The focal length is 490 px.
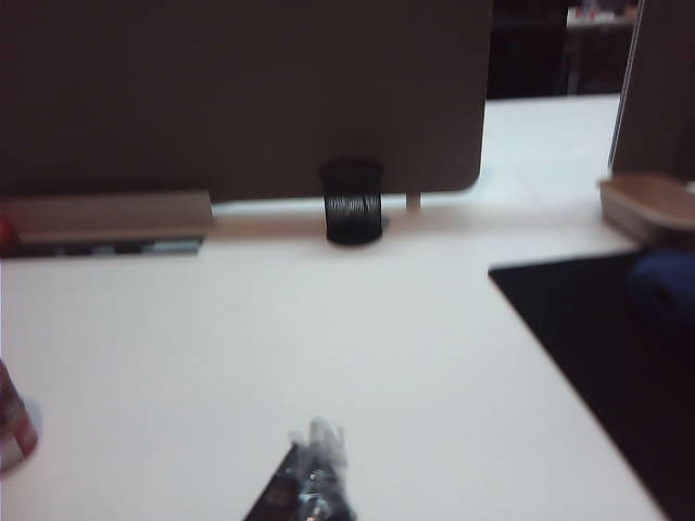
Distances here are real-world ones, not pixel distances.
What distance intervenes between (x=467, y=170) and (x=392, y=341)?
36.8 centimetres

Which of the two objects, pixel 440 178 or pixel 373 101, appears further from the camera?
pixel 440 178

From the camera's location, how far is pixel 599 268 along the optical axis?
24.12 inches

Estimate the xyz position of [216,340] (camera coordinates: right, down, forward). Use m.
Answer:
(-0.146, 0.087, 0.526)

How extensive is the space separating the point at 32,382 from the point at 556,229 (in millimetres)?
673

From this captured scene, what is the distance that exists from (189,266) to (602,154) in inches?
32.98

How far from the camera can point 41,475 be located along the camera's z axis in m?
0.386

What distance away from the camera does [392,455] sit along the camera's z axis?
1.272ft

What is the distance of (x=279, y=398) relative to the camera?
446 millimetres

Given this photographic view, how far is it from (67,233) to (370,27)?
1.847 ft

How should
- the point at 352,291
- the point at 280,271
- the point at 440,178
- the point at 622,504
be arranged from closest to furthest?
the point at 622,504
the point at 352,291
the point at 280,271
the point at 440,178

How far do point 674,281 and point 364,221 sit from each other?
0.373 m

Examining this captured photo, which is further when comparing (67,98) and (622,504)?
(67,98)

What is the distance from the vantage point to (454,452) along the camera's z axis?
0.387 metres

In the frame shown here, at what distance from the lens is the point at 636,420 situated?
1.320ft

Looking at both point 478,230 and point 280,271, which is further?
point 478,230

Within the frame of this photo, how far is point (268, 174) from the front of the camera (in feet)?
2.555

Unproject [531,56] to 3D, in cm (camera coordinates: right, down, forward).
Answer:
(111.5, -126.8, 311.4)

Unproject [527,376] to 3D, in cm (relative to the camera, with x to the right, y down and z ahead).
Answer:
(16.0, 10.8, 45.7)

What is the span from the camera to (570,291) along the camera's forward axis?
1.876 feet

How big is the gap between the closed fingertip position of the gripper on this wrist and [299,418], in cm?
34.6

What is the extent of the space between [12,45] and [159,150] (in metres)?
0.237

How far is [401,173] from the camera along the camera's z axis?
0.772 meters

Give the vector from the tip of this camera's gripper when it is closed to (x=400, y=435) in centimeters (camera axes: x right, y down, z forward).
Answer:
(4.7, 10.7, 30.8)

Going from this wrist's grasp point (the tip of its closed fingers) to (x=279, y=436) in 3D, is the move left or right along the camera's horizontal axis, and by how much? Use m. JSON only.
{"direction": "left", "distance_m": 0.052}

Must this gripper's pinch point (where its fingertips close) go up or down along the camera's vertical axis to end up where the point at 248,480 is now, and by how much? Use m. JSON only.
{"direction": "down", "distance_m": 0.130}

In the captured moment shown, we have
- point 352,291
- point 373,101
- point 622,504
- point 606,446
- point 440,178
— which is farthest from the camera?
point 440,178
